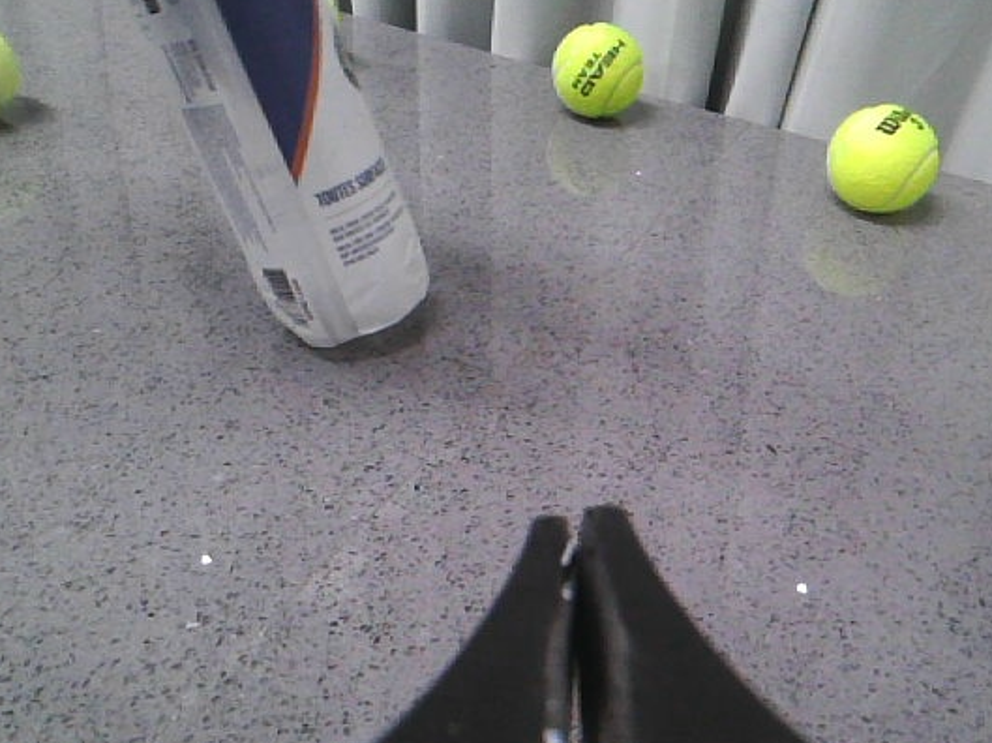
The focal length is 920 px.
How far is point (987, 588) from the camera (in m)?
0.351
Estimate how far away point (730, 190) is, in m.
0.607
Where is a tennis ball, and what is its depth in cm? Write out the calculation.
Location: (880, 162)
Edges: (883, 104), (883, 212)
Apparent size = 212 - 104 = 108 px
Actual size ≈ 6.7 cm
Distance = focal length · actual size / apparent size = 920 · 6.7 / 108 = 57.1 cm
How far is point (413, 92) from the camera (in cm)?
68.1
